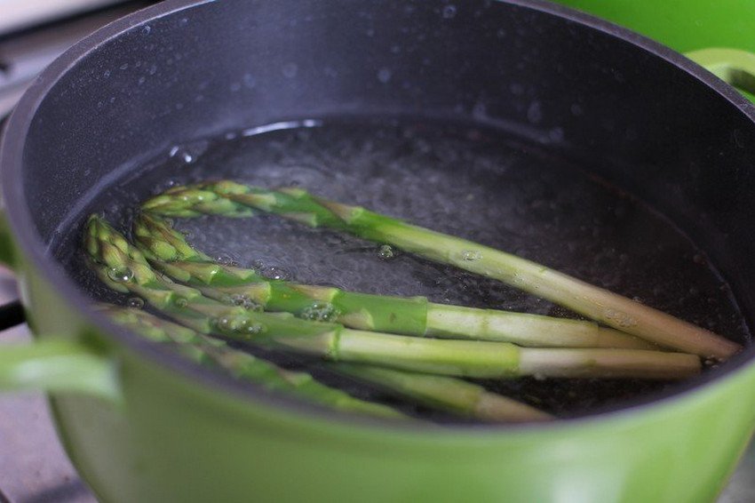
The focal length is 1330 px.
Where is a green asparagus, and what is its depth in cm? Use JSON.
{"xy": [360, 344], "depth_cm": 37.3}
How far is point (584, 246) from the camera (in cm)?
43.8
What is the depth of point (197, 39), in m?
0.450
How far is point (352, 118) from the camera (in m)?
0.487
